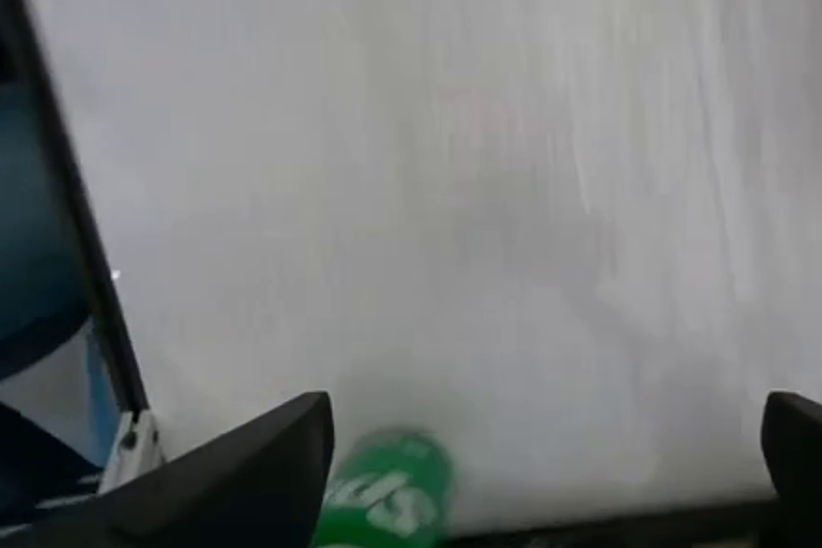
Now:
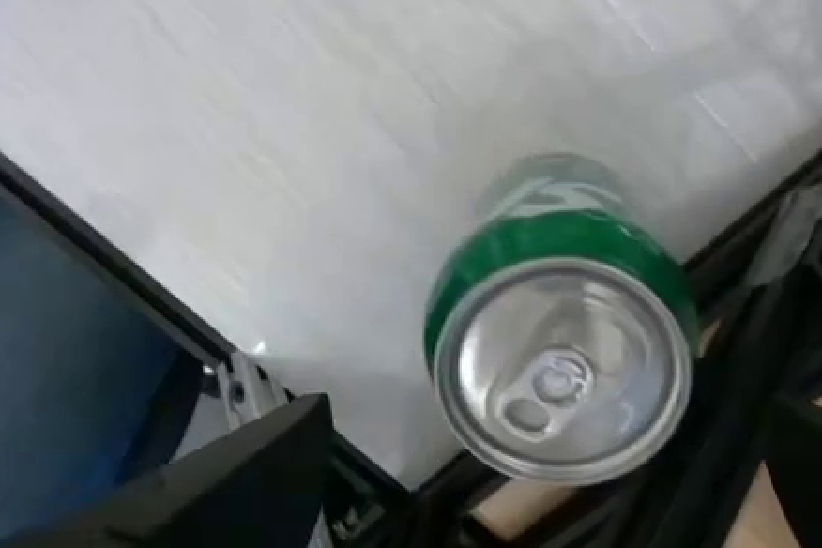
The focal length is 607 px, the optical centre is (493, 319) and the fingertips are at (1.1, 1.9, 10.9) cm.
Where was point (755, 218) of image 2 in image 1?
[510, 539]
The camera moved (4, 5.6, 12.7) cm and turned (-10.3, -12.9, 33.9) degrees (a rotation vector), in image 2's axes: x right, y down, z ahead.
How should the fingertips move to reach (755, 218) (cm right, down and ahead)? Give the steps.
In image 1: (510, 539)
Lens distortion: small
Without the rotation = (510, 539) rotated by (10.3, 12.9, -33.9) degrees = (730, 349)
Parallax in y = 349 − 218 = 131 px
Pixels from centre = 349 − 319 = 30 px
Depth = (focal length × move down − pixels from centre × move ahead) / parallax = (607 × 5.6 − 30 × 12.7) / 131 = (3399.2 − 381) / 131 = 3018.2 / 131 = 23.0 cm
Right of the camera = (x − centre x) × depth / focal length = (755 − 493) × 23.0 / 607 = 9.9 cm
Down from the camera = (y − centre y) × depth / focal length = (218 − 319) × 23.0 / 607 = -3.8 cm
Offset = (right, down, depth) − fingertips = (9.9, -3.8, 23.0) − (1.1, 1.9, 10.9) = (8.8, -5.7, 12.1) cm
Between the fingers? no
